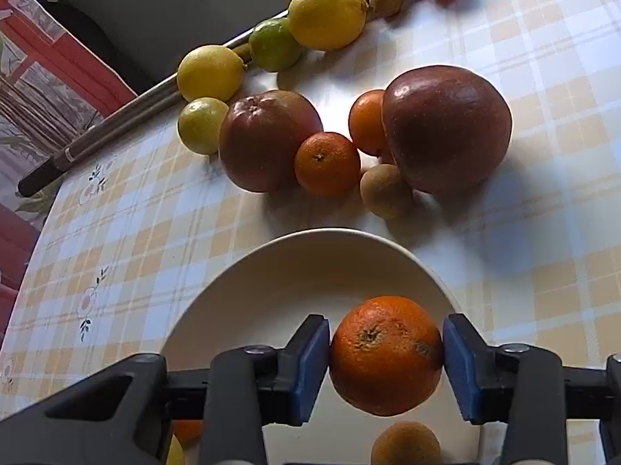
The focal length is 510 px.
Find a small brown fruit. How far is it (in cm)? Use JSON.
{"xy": [387, 195], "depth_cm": 26.0}
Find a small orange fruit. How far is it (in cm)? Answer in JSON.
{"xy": [326, 160], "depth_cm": 28.4}
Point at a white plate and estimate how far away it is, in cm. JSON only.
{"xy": [330, 269], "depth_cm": 25.7}
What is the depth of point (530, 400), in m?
0.079
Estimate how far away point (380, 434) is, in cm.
19.4
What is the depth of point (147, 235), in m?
0.397
